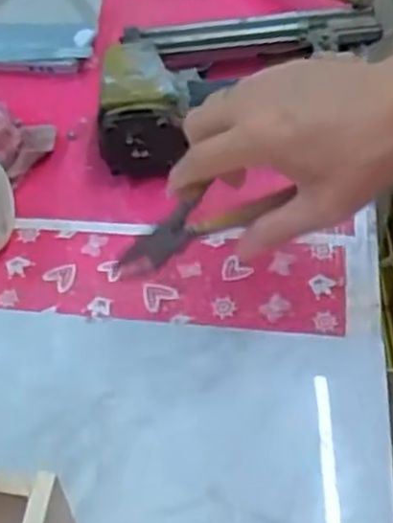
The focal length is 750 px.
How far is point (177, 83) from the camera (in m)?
0.544
